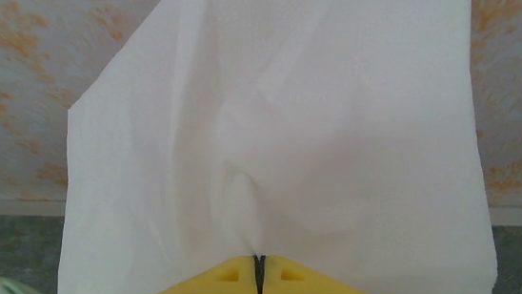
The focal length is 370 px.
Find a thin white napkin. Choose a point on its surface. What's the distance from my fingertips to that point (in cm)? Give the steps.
Where the fingertips would meet: pixel (263, 274), depth ≈ 9.3 cm
Thin white napkin: pixel (277, 128), depth ≈ 15.2 cm
Forward = object depth - fingertip depth = 15.2 - 9.3 = 5.9 cm
Right of the fingertips ≈ 0.6 cm
Down from the fingertips ≈ -3.8 cm
Straight-line distance = √(forward² + right² + down²) = √(5.9² + 0.6² + (-3.8)²) = 7.0 cm
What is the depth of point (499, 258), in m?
0.319
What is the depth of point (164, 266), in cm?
13.6
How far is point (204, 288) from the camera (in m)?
0.072
